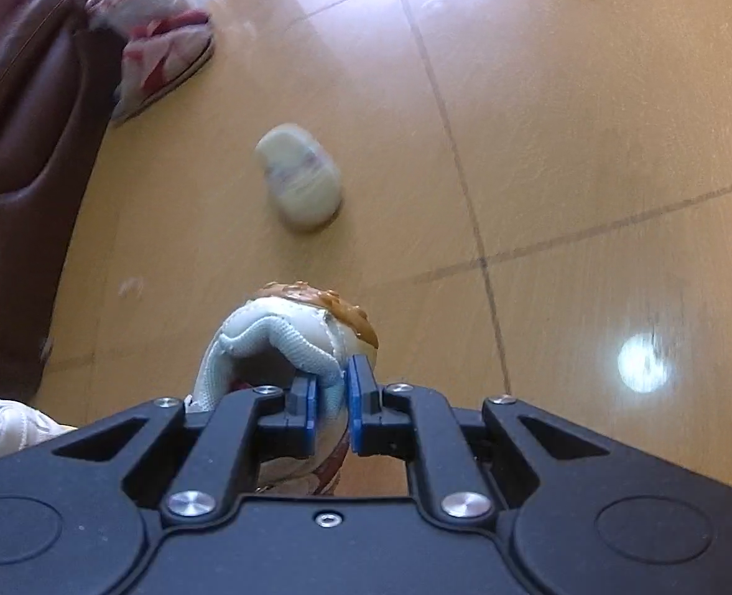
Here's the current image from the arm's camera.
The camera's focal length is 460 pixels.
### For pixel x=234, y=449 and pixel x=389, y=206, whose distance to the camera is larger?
Pixel x=389, y=206

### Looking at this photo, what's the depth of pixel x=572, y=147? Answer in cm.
36.3 centimeters

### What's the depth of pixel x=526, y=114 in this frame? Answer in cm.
39.3 centimeters

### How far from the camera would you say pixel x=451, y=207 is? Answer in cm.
39.3 centimeters

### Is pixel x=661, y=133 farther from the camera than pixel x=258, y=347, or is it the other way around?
Pixel x=661, y=133

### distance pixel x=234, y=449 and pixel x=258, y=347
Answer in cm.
6.1 centimeters

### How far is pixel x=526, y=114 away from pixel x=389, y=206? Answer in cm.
16.1 centimeters

